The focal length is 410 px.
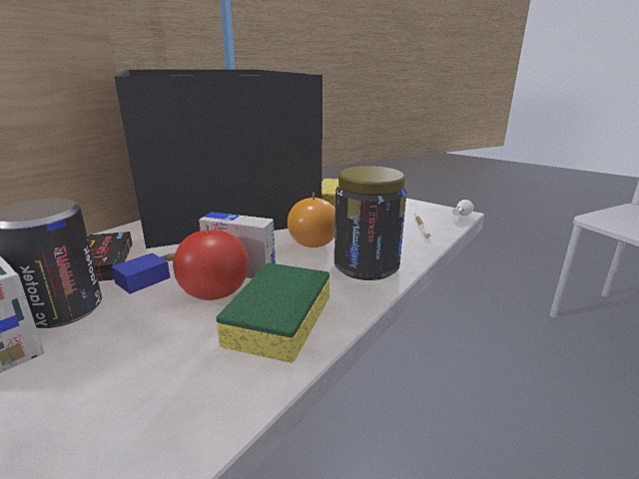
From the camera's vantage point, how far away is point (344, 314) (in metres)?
0.416

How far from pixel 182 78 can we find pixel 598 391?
1597 millimetres

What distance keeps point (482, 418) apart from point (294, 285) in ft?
3.776

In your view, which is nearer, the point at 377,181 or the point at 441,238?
the point at 377,181

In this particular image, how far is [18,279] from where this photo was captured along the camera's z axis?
32.7 centimetres

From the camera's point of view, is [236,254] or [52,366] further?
[236,254]

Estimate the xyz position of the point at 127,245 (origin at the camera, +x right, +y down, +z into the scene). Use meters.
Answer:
(-0.255, 0.009, 0.540)

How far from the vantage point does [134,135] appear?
501 mm

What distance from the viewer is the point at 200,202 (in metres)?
0.562

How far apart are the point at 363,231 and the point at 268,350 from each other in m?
0.173

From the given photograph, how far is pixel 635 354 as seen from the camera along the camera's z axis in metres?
1.563

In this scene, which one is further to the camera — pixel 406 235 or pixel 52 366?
pixel 406 235

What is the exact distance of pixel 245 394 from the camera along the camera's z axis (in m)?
0.316

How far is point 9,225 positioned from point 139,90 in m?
0.221

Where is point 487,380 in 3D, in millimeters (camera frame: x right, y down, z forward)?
(591, 497, 1432)

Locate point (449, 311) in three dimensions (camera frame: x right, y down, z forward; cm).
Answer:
(58.4, 32.4, 182.5)

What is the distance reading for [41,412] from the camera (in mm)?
299

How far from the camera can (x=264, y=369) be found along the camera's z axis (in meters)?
0.341

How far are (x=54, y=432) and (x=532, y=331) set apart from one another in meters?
1.787

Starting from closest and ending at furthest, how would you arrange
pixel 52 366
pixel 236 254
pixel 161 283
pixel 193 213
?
pixel 52 366, pixel 236 254, pixel 161 283, pixel 193 213

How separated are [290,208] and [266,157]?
8.6 cm

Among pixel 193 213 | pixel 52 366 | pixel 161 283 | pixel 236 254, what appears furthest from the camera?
pixel 193 213

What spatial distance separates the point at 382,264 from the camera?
1.536 feet
